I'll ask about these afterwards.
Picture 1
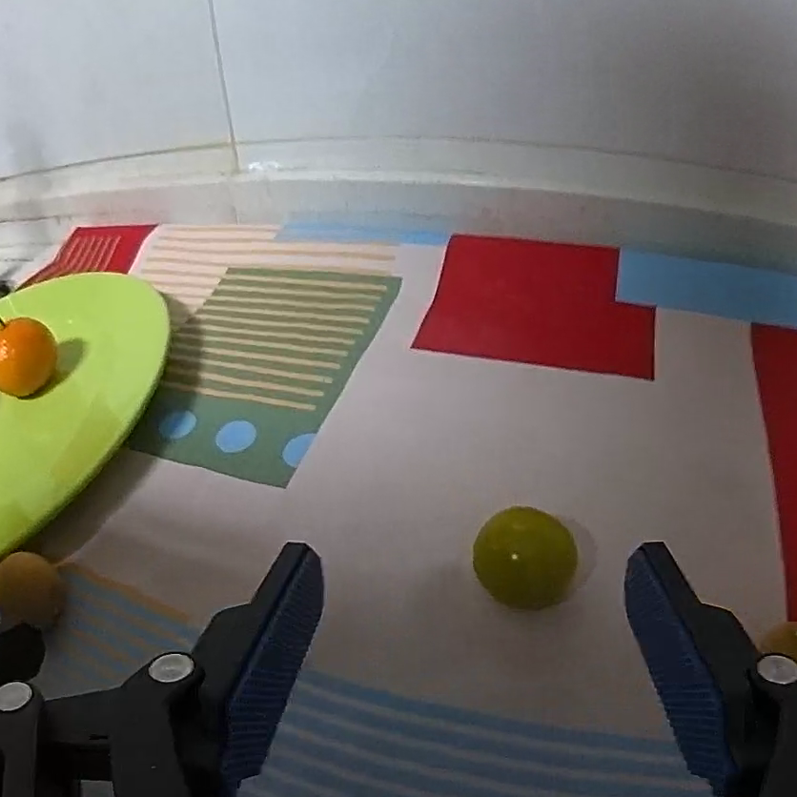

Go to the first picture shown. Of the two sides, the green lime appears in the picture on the right.
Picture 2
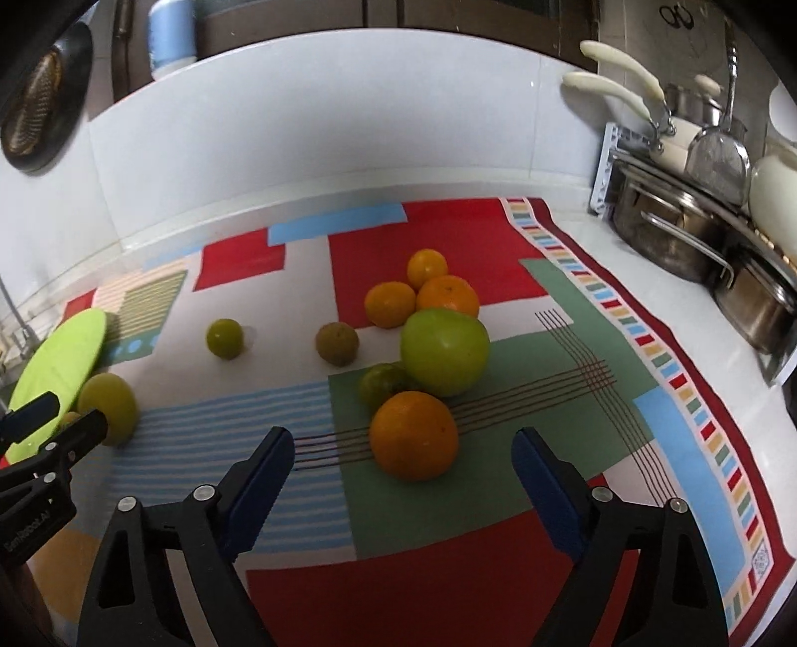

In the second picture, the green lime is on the left.
